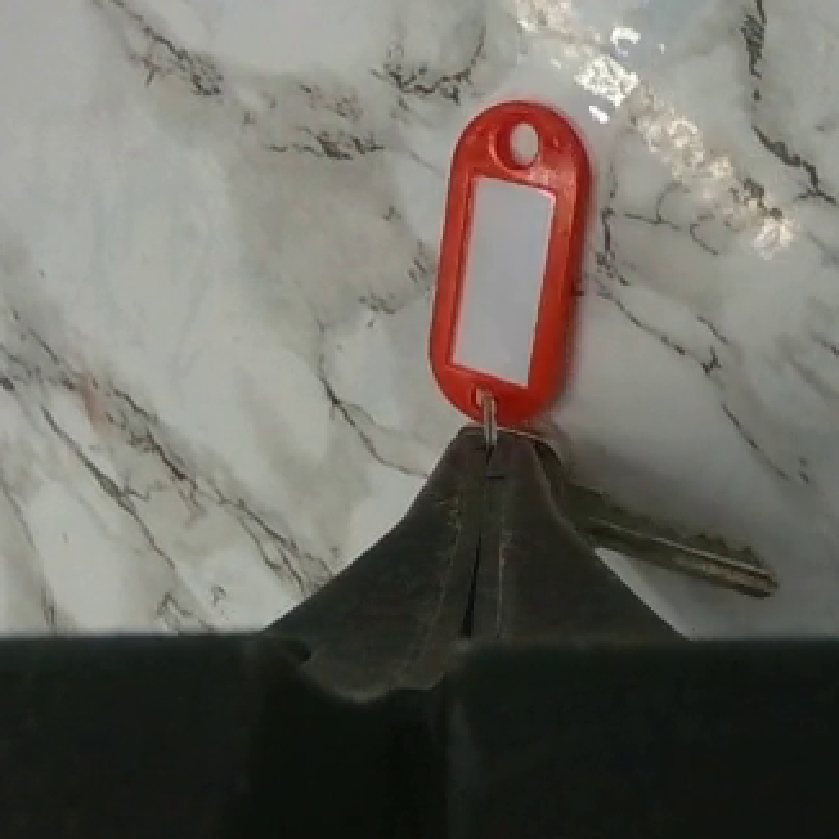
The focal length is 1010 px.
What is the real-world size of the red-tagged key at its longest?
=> around 1.8 inches
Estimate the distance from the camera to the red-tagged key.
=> around 5.8 inches
